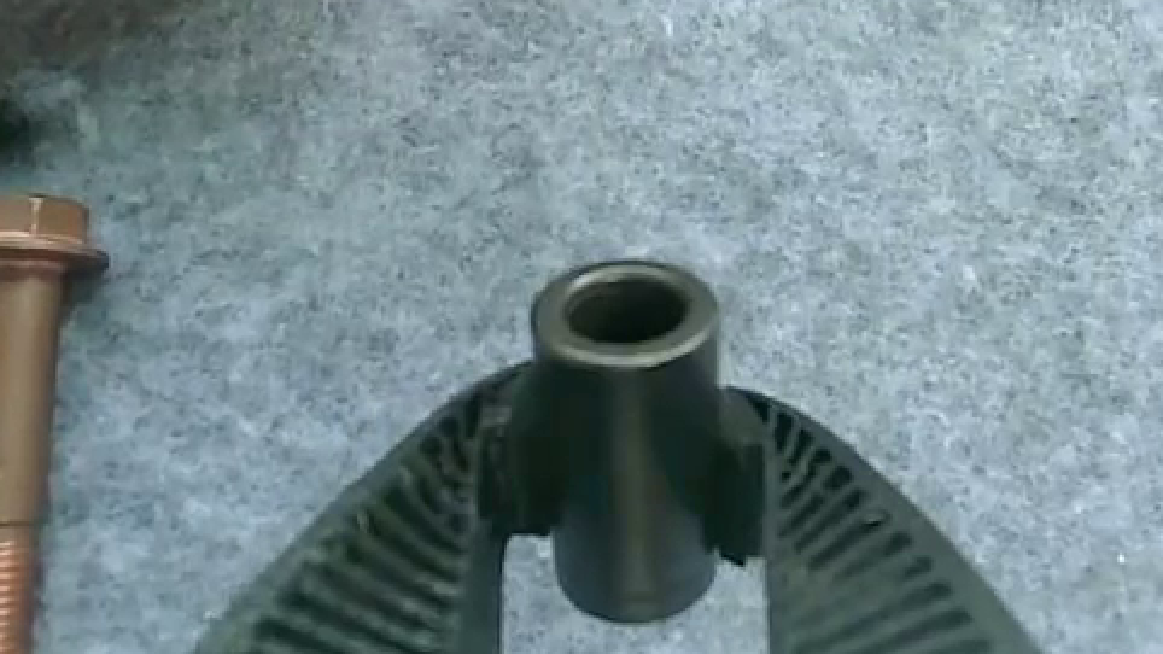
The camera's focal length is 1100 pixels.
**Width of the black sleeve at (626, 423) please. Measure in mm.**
about 22 mm

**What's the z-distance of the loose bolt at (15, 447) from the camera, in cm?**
about 14.7 cm

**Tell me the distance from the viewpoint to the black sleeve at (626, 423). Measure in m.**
about 0.104 m

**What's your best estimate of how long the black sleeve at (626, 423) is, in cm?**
about 3.9 cm

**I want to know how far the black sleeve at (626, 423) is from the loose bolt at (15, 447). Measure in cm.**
about 9.6 cm

